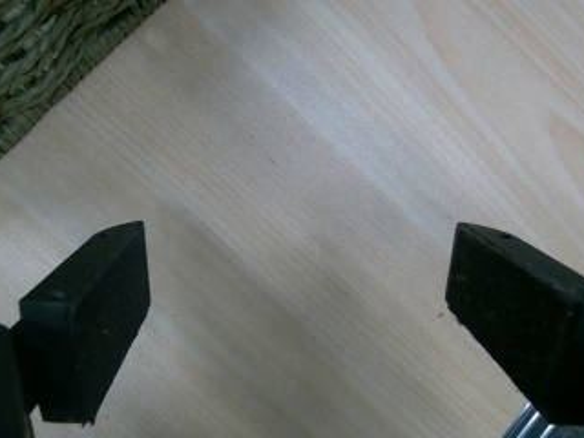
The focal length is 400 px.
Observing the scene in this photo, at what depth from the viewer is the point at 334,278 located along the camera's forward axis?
0.13 metres

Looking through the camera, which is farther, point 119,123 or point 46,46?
point 119,123

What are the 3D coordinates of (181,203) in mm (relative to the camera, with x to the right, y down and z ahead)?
(-35, -5, 122)

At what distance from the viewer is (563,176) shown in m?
0.15

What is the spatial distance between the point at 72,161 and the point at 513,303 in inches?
4.73

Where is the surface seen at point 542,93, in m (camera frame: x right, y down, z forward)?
(0.090, -0.045, 0.148)

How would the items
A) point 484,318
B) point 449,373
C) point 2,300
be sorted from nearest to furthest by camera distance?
point 484,318 < point 2,300 < point 449,373

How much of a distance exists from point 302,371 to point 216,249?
0.05m

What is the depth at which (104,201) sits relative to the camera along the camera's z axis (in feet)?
0.39

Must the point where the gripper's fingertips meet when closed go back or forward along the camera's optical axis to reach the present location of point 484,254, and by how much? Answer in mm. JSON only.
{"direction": "back", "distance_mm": 27}

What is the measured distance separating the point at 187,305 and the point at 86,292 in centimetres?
6.2

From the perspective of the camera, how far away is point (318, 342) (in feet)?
0.43

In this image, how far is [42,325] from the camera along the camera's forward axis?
5.8 centimetres

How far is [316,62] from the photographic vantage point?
132 millimetres

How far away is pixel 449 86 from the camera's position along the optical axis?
0.462ft

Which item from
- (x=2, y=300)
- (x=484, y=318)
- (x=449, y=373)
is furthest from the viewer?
(x=449, y=373)

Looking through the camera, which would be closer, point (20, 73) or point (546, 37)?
point (20, 73)

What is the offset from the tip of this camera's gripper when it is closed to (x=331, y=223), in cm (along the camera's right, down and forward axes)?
(1.2, -0.5, 1.9)

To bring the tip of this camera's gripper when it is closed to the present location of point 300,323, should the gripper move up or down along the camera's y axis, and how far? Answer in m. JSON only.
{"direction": "down", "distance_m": 0.027}

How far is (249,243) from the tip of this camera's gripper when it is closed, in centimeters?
2.0

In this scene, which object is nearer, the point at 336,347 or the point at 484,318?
the point at 484,318

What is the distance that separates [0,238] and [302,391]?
10.4 cm

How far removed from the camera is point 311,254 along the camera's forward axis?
0.426ft

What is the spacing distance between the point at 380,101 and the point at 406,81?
0.01 m

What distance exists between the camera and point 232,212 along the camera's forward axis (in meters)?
0.12

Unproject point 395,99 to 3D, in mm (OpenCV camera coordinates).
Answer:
(35, -41, 137)

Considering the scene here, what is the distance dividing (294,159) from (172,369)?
3.02 inches
